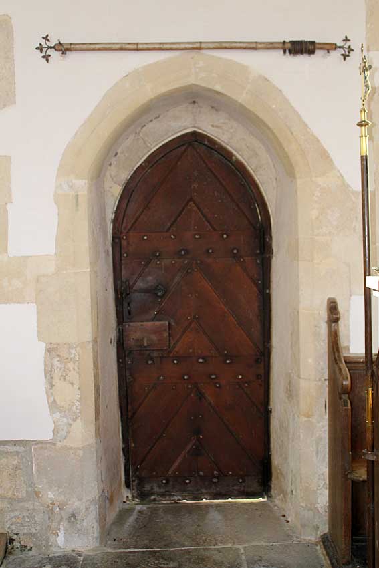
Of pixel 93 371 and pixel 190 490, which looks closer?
pixel 93 371

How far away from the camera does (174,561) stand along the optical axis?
10.5ft

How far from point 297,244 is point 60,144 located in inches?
52.6

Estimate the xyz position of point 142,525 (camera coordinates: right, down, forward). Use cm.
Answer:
(-27, 137, 358)

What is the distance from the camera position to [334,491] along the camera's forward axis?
3.16 metres

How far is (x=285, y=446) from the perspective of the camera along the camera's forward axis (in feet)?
11.8

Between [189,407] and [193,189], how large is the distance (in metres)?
1.34

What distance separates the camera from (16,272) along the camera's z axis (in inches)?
129

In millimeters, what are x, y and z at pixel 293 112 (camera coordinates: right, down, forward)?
(529, -875, 3217)

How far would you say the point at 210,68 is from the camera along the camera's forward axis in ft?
10.6

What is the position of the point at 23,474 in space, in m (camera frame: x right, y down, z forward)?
(-0.88, 1.00, 3.32)

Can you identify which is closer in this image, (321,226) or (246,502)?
(321,226)

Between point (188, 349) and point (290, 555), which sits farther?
point (188, 349)

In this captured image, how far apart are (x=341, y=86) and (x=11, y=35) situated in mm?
1707

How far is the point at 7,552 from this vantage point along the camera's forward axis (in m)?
3.31

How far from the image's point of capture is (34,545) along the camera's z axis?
11.0 feet

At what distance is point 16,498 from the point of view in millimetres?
3332

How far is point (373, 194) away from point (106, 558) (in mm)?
2321

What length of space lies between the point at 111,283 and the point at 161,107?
1.06m

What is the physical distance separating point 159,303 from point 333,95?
1.54m

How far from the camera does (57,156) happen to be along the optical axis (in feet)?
10.7
